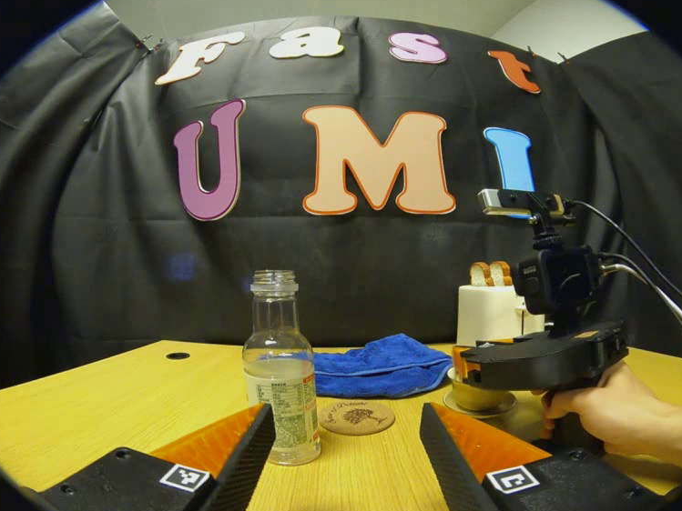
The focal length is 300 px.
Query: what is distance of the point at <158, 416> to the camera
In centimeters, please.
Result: 28.3 cm.
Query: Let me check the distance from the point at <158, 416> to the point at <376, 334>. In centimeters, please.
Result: 53.8 cm.
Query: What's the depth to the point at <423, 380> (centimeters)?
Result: 39.9 cm.
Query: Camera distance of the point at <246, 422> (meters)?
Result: 0.113 m.
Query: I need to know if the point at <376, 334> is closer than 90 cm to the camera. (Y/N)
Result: Y.
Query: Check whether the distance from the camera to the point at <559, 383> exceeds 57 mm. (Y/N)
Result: Y.
